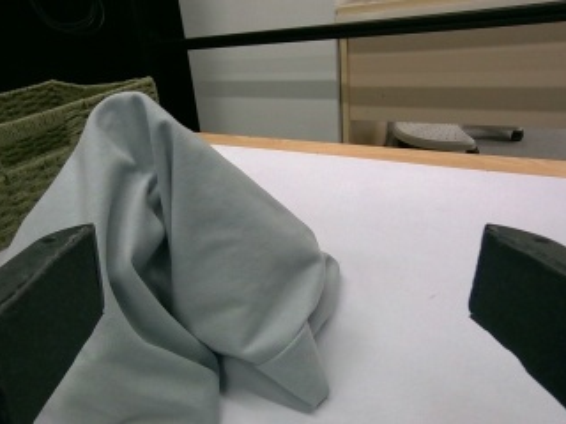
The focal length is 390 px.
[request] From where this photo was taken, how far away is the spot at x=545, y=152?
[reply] 1899 millimetres
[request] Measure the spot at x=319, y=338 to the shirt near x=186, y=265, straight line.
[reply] 101 millimetres
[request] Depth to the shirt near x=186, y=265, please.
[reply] 202 millimetres
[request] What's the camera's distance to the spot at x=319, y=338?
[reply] 248 millimetres
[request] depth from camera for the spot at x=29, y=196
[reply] 396 millimetres
